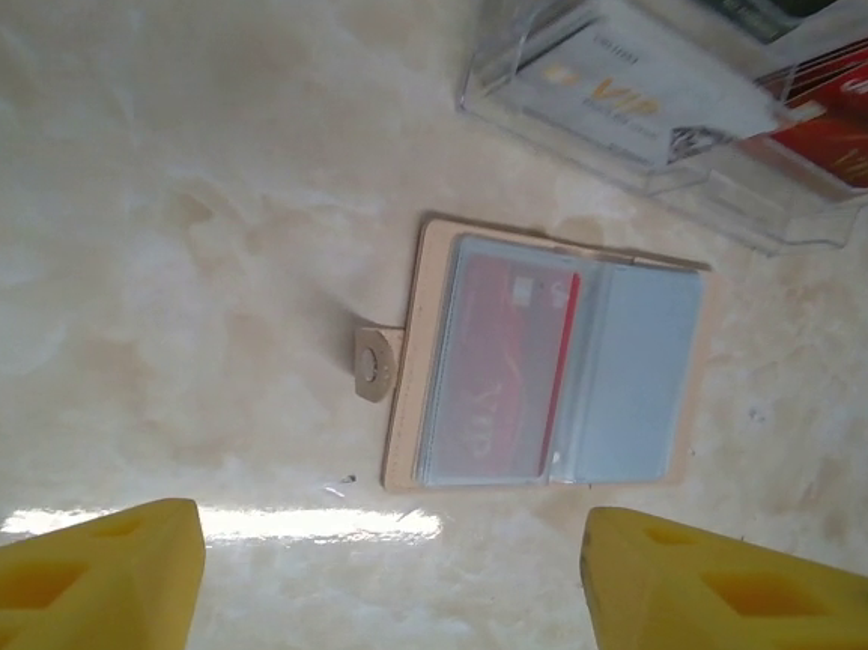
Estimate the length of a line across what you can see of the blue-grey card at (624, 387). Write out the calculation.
Actual size: about 9.6 cm
Endpoints: (607, 482), (647, 268)
Size in the image = sqrt((647 - 607)^2 + (482 - 268)^2) = 218 px
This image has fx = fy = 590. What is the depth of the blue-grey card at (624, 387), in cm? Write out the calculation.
Distance = focal length * actual size / size in the image = 590 * 9.6 / 218 = 26.0 cm
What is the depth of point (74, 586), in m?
0.07
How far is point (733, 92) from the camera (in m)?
0.19
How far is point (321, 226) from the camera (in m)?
0.20
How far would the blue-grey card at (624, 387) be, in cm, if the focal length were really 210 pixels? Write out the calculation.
Distance = focal length * actual size / size in the image = 210 * 9.6 / 218 = 9.2 cm
